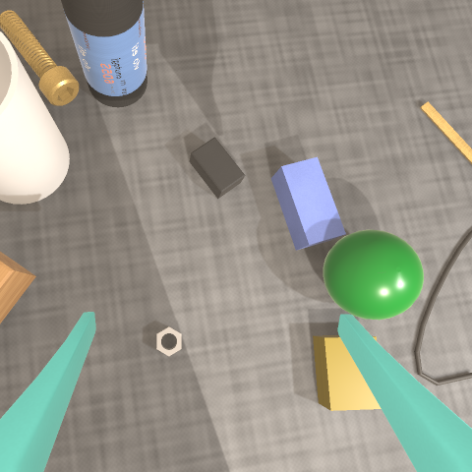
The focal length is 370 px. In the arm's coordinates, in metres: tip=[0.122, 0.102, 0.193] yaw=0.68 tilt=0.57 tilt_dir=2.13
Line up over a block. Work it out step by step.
Block: at (339, 377)
Where the gripper would land: (191, 315)
Gap right in the picture ≈ 0.091 m
Gap up in the picture ≈ -0.037 m
Picture right, in the arm's axes = (cos(yaw), sin(yaw)) = (cos(0.68), sin(0.68)) = (0.778, 0.629)
Picture up, in the arm's axes = (-sin(yaw), cos(yaw)) = (-0.629, 0.778)
Move = gap right × picture right + gap up × picture up = 0.091 × (0.778, 0.629) + (-0.037) × (-0.629, 0.778) = (0.094, 0.028) m
New position = tip + move = (0.122, 0.102) + (0.094, 0.028) = (0.216, 0.130) m
Length of the move = √(0.094² + 0.028²) = 0.098 m
Lined up before moving (within 0.02 m)? 0.098 ≥ 0.02, so no
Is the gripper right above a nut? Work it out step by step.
Nut: at (172, 349)
Where the gripper would land: (191, 315)
Gap right in the picture ≈ -0.013 m
Gap up in the picture ≈ -0.021 m
Picture right, in the arm's axes = (cos(yaw), sin(yaw)) = (cos(0.68), sin(0.68)) = (0.778, 0.629)
Picture up, in the arm's axes = (-sin(yaw), cos(yaw)) = (-0.629, 0.778)
Move = gap right × picture right + gap up × picture up = -0.013 × (0.778, 0.629) + (-0.021) × (-0.629, 0.778) = (0.003, -0.025) m
New position = tip + move = (0.122, 0.102) + (0.003, -0.025) = (0.125, 0.077) m
Length of the move = √(0.003² + (-0.025)²) = 0.025 m
Lined up (within 0.02 m)? 0.025 ≥ 0.02, so no
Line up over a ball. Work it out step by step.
Ball: at (373, 274)
Where the gripper would land: (191, 315)
Gap right in the picture ≈ 0.098 m
Gap up in the picture ≈ 0.025 m
Picture right, in the arm's axes = (cos(yaw), sin(yaw)) = (cos(0.68), sin(0.68)) = (0.778, 0.629)
Picture up, in the arm's axes = (-sin(yaw), cos(yaw)) = (-0.629, 0.778)
Move = gap right × picture right + gap up × picture up = 0.098 × (0.778, 0.629) + 0.025 × (-0.629, 0.778) = (0.061, 0.081) m
New position = tip + move = (0.122, 0.102) + (0.061, 0.081) = (0.183, 0.183) m
Length of the move = √(0.061² + 0.081²) = 0.101 m
Lined up before moving (within 0.02 m)? 0.101 ≥ 0.02, so no
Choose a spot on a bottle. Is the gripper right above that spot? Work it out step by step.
Bottle: at (110, 47)
Where the gripper would land: (191, 315)
Gap right in the picture ≈ -0.053 m
Gap up in the picture ≈ 0.152 m
Picture right, in the arm's axes = (cos(yaw), sin(yaw)) = (cos(0.68), sin(0.68)) = (0.778, 0.629)
Picture up, in the arm's axes = (-sin(yaw), cos(yaw)) = (-0.629, 0.778)
Move = gap right × picture right + gap up × picture up = -0.053 × (0.778, 0.629) + 0.152 × (-0.629, 0.778) = (-0.137, 0.085) m
New position = tip + move = (0.122, 0.102) + (-0.137, 0.085) = (-0.015, 0.187) m
Length of the move = √((-0.137)² + 0.085²) = 0.161 m
Lined up (within 0.02 m)? 0.161 ≥ 0.02, so no
